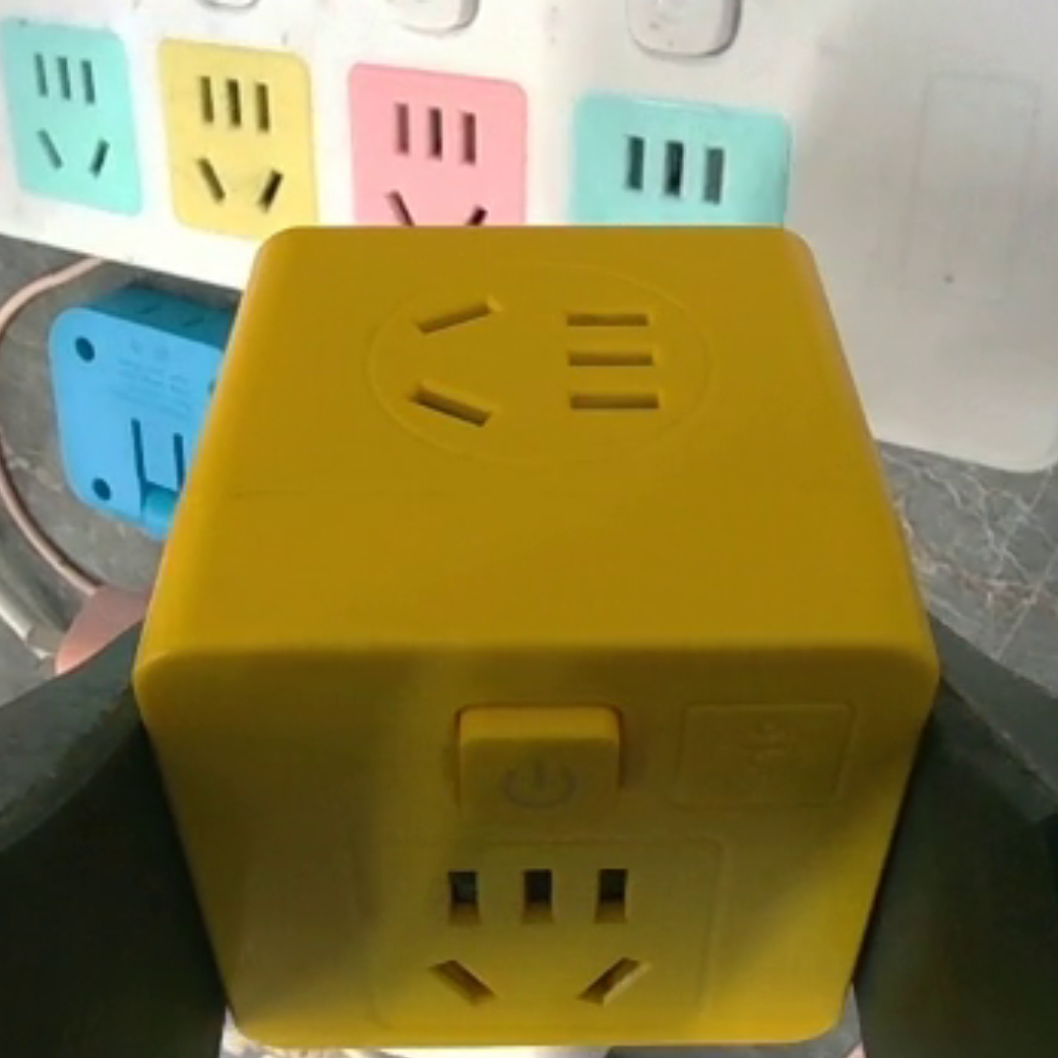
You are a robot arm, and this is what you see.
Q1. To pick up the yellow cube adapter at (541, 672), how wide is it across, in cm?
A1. 5.6 centimeters, roughly.

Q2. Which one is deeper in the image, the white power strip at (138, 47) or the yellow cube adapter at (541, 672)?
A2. The white power strip is more distant.

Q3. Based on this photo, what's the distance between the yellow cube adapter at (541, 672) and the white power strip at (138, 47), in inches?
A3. Around 7.1 inches, point to point.

